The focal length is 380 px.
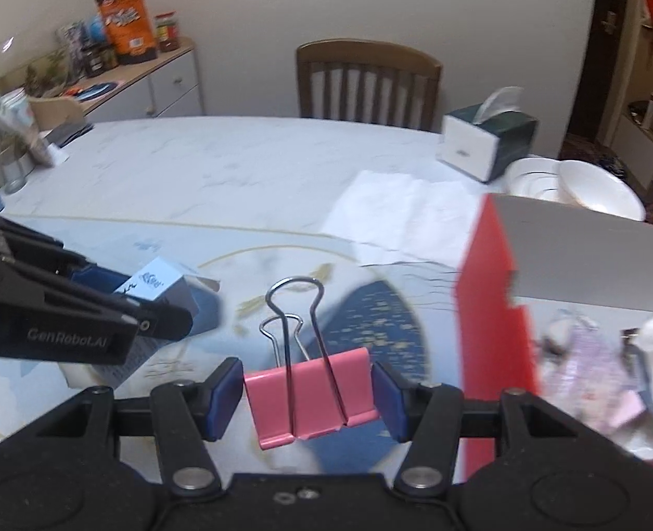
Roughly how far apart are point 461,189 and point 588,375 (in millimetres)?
322

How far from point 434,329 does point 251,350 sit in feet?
0.51

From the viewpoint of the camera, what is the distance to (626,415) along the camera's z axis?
8.40 inches

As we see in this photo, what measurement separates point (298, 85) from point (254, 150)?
28.97 inches

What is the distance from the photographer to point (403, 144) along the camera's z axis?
56.8 cm

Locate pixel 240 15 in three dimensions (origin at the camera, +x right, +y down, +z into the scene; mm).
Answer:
(-265, -804, 1039)

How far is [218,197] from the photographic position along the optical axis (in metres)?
0.46

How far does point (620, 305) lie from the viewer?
32.9 centimetres

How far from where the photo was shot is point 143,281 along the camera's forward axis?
0.646 ft

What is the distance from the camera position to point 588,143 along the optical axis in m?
2.43

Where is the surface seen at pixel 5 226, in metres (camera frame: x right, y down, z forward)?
(-0.168, -0.022, 0.152)

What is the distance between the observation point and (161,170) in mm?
517

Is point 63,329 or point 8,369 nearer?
point 63,329

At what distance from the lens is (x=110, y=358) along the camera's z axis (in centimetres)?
12.9

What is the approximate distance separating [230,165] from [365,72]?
0.80 m

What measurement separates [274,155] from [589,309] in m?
0.45

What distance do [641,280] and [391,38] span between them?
3.389 feet

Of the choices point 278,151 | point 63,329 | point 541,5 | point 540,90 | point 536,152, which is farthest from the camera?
point 536,152

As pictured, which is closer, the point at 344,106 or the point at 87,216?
the point at 87,216

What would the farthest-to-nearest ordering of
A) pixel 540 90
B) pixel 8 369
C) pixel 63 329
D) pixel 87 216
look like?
pixel 540 90, pixel 87 216, pixel 8 369, pixel 63 329

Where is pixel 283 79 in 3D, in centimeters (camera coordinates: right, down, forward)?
(-13.8, -62.1, 118.5)

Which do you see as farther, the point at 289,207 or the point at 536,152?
the point at 536,152

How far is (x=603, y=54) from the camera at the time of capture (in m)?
2.01
